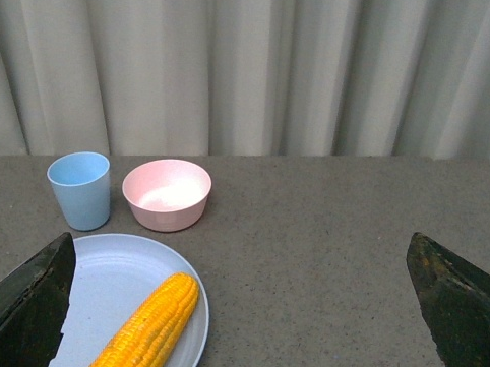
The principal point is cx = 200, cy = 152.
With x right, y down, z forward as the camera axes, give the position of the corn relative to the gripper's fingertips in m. (-0.062, 0.146, 0.232)
